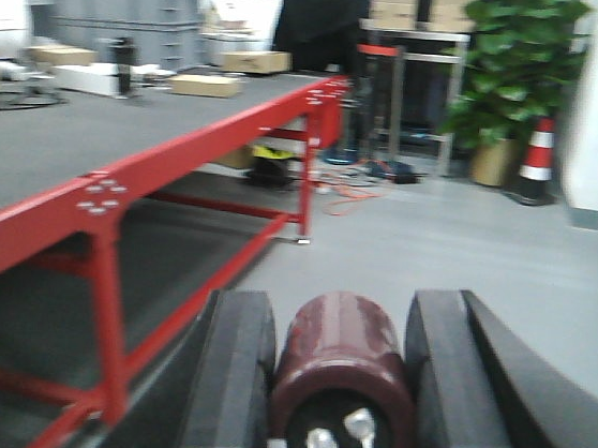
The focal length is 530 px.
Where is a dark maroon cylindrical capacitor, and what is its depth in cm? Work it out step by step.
Position in the image: (341, 391)
Edge pixels: (277, 375), (404, 375)
Size in the image = 404 - 277 = 127 px
Real size ≈ 2.3 cm
Depth = focal length · real size / size in the image = 530 · 2.3 / 127 = 9.6 cm
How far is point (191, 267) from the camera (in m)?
2.35
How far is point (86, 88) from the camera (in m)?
1.74
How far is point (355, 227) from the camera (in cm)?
293.7
